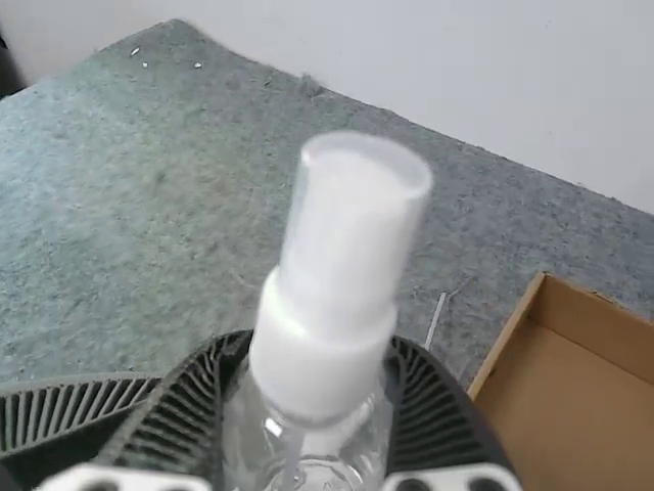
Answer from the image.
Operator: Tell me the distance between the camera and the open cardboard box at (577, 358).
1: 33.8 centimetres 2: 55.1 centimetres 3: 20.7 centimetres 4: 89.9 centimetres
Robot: 1
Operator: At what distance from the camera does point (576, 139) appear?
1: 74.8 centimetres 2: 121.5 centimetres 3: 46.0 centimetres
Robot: 3
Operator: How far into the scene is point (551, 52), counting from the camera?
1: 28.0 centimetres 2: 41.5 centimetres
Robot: 2
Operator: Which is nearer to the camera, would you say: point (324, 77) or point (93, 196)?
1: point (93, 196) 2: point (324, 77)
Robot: 1
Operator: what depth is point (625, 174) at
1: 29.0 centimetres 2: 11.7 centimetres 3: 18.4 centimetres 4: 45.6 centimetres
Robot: 4
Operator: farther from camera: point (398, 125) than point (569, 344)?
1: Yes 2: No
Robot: 1
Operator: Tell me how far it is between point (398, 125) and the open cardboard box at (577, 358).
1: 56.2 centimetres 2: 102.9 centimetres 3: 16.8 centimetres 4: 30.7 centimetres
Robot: 4
